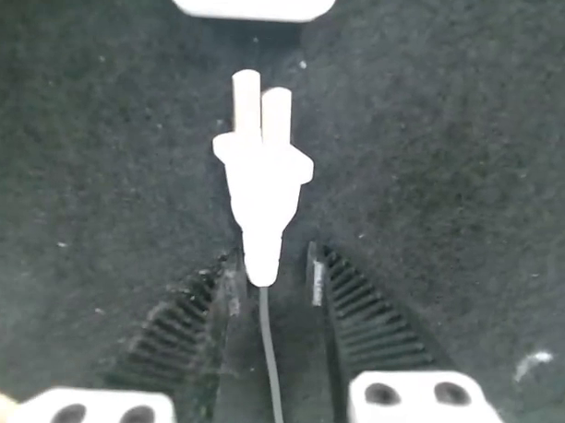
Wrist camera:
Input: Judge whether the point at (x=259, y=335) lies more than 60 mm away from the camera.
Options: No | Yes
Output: Yes
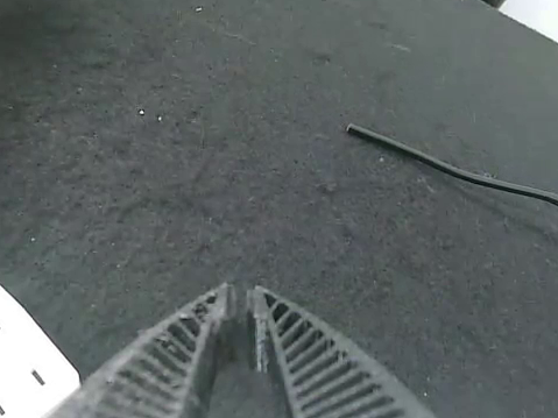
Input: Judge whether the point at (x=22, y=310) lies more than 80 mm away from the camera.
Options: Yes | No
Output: Yes
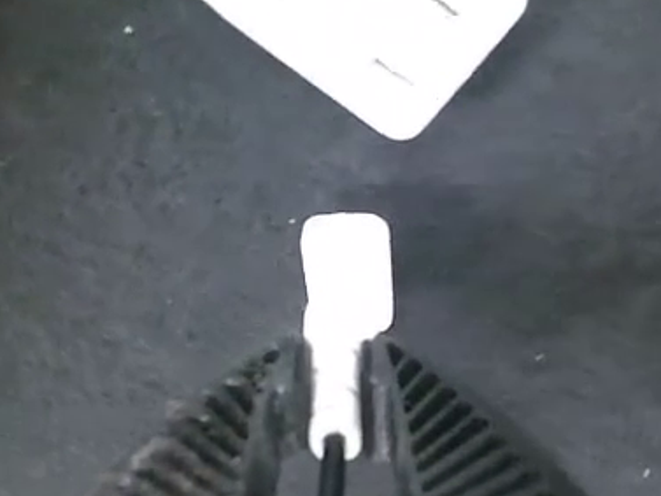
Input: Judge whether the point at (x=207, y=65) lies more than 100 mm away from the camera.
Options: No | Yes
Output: Yes
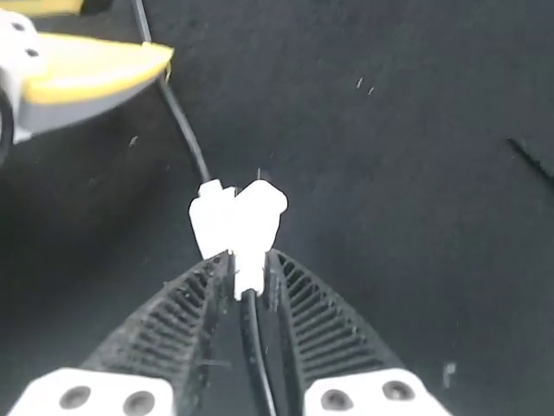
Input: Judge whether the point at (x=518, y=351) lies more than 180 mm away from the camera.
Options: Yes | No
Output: Yes
